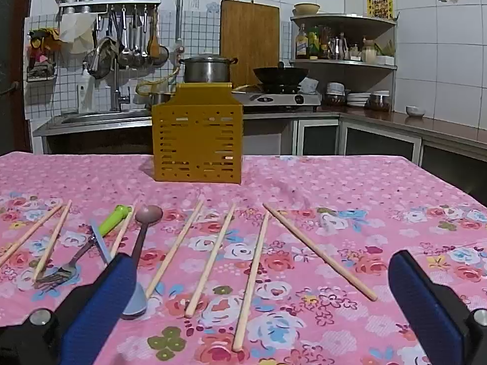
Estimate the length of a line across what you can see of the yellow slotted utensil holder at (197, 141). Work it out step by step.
Physical size ≈ 15.3 cm
Opposite edges: (152, 133), (243, 133)
Size in pixels = 243 − 152 = 91 px
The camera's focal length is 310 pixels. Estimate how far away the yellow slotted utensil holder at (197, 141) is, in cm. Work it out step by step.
Distance = focal length × physical size / size in pixels = 310 × 15.3 / 91 = 52.1 cm
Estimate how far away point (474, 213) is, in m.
0.372
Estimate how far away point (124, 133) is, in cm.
122.5
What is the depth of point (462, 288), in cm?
22.3
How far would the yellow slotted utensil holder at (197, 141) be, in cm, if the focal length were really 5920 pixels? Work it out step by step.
Distance = focal length × physical size / size in pixels = 5920 × 15.3 / 91 = 995.3 cm
